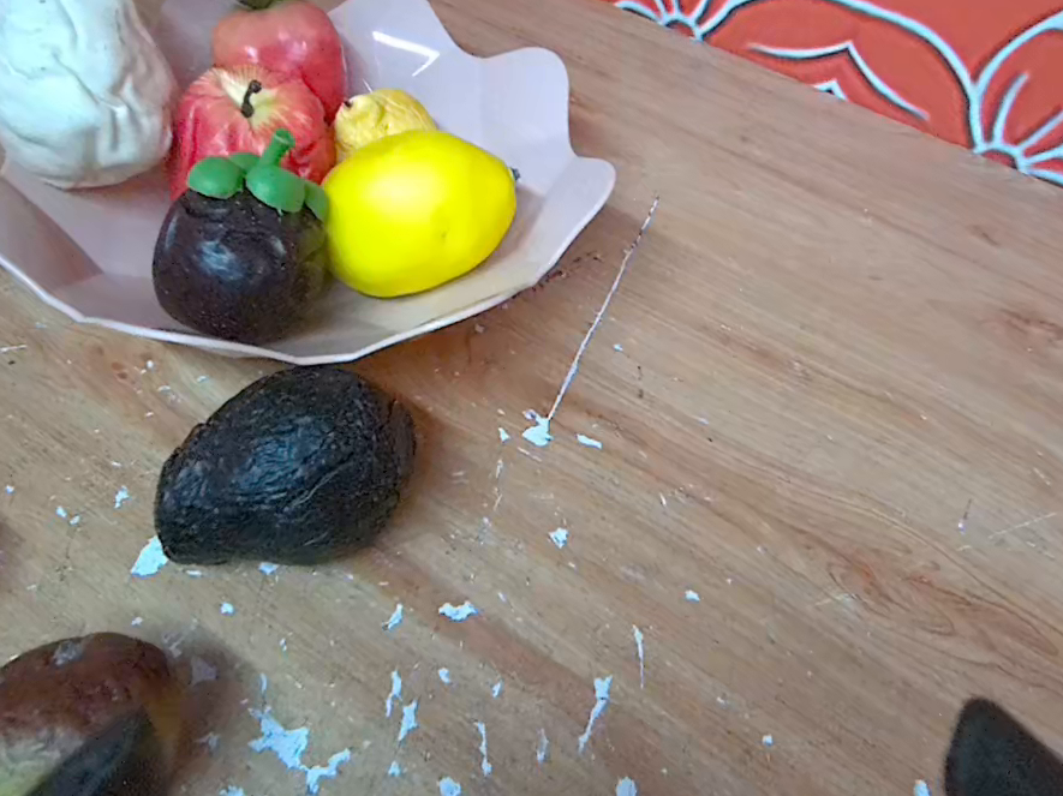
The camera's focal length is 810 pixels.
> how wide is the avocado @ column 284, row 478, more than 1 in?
yes
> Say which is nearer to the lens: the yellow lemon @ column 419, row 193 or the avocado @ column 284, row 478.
the avocado
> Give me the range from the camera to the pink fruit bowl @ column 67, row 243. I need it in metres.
around 0.314 m
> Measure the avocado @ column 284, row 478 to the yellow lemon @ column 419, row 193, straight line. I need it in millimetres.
around 118 mm
